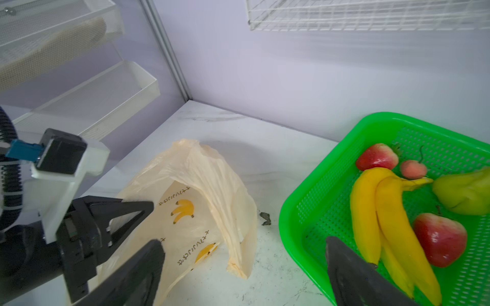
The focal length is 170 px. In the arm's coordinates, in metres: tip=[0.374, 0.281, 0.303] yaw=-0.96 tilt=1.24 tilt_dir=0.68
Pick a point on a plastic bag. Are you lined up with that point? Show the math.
Plastic bag: pixel (194, 214)
Going straight down, the gripper lands at: (270, 298)
Error right in the image ≈ -0.141 m
Error up in the image ≈ 0.129 m
Image right, in the arm's axes = (cos(yaw), sin(yaw)) = (cos(-0.96), sin(-0.96)) = (0.574, -0.819)
Image up, in the arm's axes = (-sin(yaw), cos(yaw)) = (0.819, 0.574)
Move = error right * image right + error up * image up = -0.141 * (0.574, -0.819) + 0.129 * (0.819, 0.574) = (0.025, 0.190) m
New position = tip + move = (0.374, 0.281) + (0.025, 0.190) = (0.399, 0.471) m
Distance to move = sqrt(0.025^2 + 0.190^2) = 0.192 m
Lined up (within 0.02 m)? 0.192 >= 0.02, so no
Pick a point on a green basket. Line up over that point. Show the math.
Green basket: pixel (315, 211)
Going straight down, the gripper lands at: (270, 298)
Error right in the image ≈ 0.111 m
Error up in the image ≈ 0.130 m
Image right, in the arm's axes = (cos(yaw), sin(yaw)) = (cos(-0.96), sin(-0.96)) = (0.574, -0.819)
Image up, in the arm's axes = (-sin(yaw), cos(yaw)) = (0.819, 0.574)
Move = error right * image right + error up * image up = 0.111 * (0.574, -0.819) + 0.130 * (0.819, 0.574) = (0.170, -0.016) m
New position = tip + move = (0.374, 0.281) + (0.170, -0.016) = (0.544, 0.265) m
Distance to move = sqrt(0.170^2 + (-0.016)^2) = 0.171 m
Lined up already (within 0.02 m)? 0.171 >= 0.02, so no
